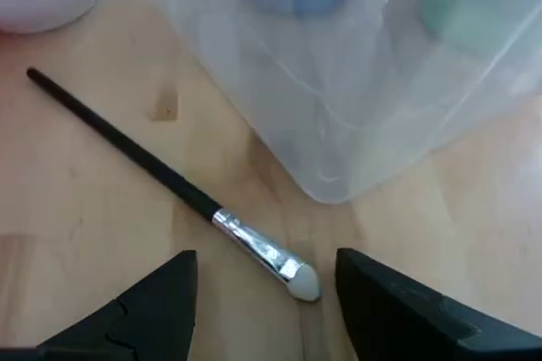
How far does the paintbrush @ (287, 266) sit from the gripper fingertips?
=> It's 0.6 cm.
